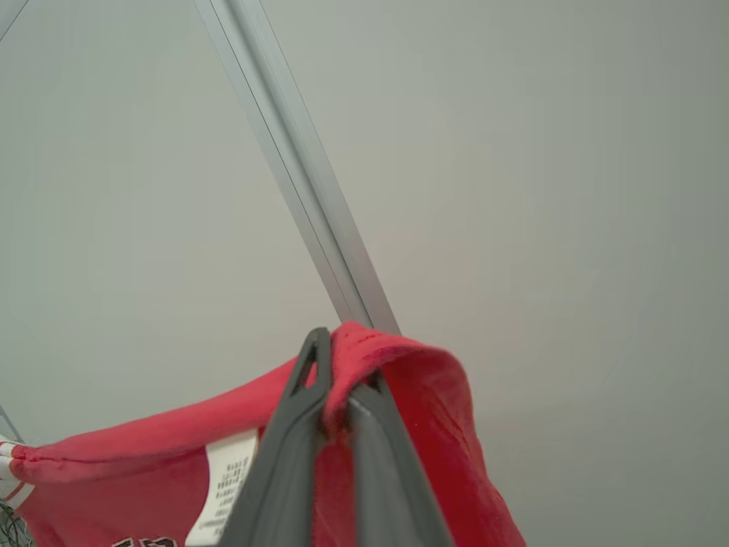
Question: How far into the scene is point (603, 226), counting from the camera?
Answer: 0.357 m.

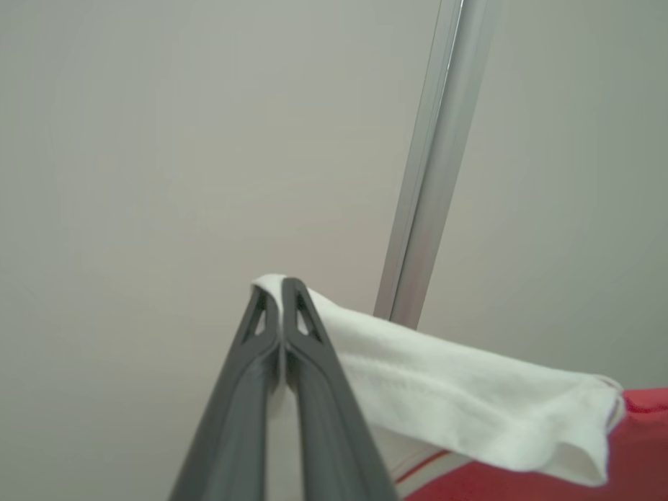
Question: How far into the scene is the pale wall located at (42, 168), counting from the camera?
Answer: 0.289 m.

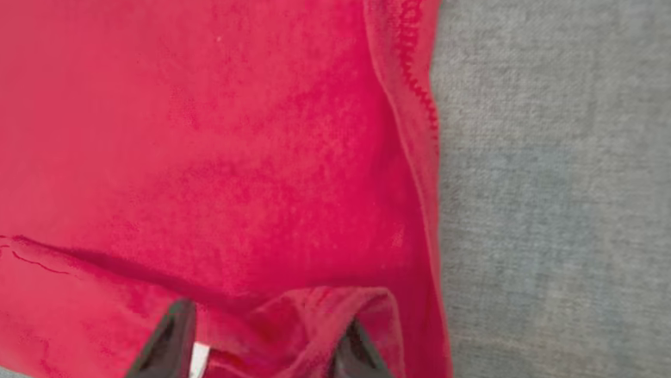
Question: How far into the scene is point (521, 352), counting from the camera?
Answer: 0.130 m.

